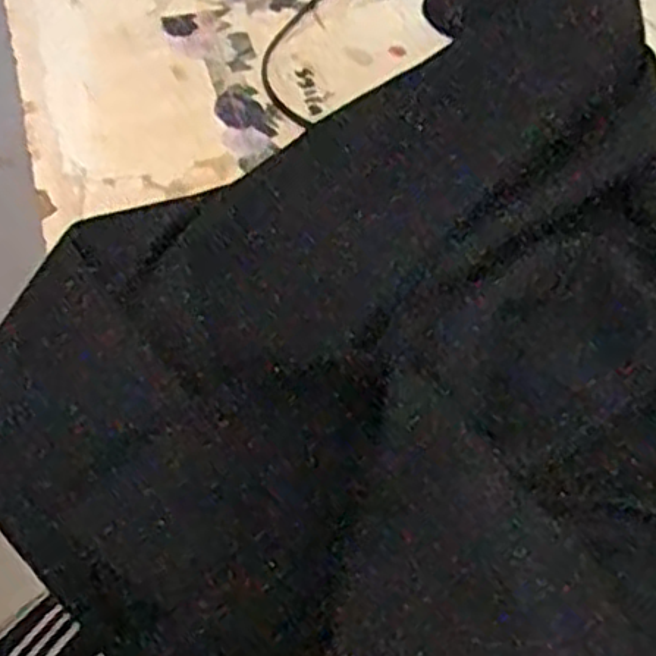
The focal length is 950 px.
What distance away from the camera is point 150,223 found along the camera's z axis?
41.6cm

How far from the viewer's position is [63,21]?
0.501m

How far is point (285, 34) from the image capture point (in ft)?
1.714

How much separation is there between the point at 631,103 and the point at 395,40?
137 mm

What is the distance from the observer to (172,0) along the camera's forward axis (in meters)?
0.526

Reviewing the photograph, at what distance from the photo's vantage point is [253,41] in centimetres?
51.7

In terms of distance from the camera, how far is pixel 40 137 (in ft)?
1.523

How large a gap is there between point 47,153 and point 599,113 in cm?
26.7

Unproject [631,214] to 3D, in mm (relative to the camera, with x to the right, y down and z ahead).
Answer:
(135, -51, 431)

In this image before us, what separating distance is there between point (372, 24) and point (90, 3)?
0.158 m

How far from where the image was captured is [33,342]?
398mm

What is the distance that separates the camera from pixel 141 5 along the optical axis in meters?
0.521

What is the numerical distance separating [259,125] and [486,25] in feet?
0.409

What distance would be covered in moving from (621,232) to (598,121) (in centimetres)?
6.5

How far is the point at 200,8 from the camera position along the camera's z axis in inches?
20.64

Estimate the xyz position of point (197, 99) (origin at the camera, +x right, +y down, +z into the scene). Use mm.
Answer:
(-67, -118, 484)

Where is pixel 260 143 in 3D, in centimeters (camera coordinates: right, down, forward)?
(-3.4, -9.3, 47.2)
